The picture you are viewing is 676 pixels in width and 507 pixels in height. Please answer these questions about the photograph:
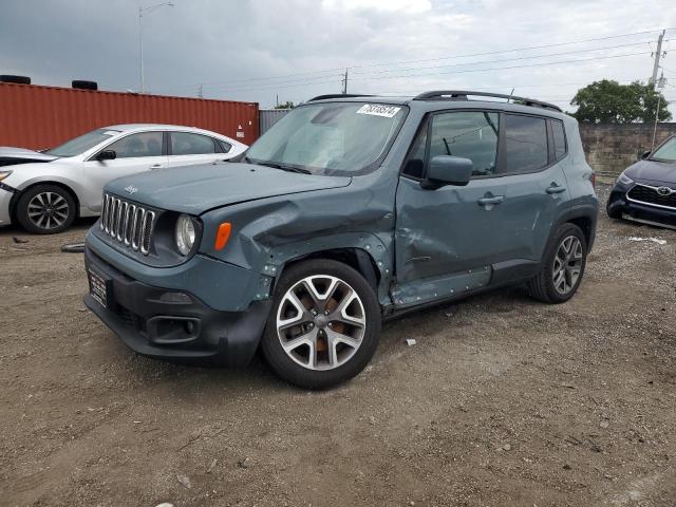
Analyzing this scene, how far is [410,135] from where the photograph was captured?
3.68 metres

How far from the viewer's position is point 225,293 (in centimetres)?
287

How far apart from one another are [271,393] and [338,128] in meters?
1.88

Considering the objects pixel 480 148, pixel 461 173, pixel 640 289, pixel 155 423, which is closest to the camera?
pixel 155 423

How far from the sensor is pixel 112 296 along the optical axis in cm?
315

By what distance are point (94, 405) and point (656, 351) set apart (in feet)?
12.9

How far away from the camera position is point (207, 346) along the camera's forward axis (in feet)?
9.55

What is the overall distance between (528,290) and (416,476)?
297 centimetres

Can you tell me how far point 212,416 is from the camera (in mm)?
3035

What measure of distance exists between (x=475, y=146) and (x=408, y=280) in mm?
1209

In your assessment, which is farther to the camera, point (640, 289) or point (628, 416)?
point (640, 289)

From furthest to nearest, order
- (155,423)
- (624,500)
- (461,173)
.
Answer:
(461,173), (155,423), (624,500)

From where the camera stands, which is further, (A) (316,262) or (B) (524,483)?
(A) (316,262)

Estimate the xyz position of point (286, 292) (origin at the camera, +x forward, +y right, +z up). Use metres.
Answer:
(3.10, -0.28, -0.21)

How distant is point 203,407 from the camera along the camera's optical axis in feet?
10.2

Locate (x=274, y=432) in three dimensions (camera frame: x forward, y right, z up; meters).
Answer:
(2.90, -0.33, -0.93)

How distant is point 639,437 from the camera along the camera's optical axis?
2998 millimetres

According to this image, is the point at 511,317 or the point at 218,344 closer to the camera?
the point at 218,344

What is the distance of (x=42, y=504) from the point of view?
2.33 metres

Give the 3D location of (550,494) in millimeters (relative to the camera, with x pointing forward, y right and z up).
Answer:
(2508, 958, -1086)

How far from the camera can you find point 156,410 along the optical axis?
3.07 metres

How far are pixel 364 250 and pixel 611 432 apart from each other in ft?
5.56

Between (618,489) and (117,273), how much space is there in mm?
2804
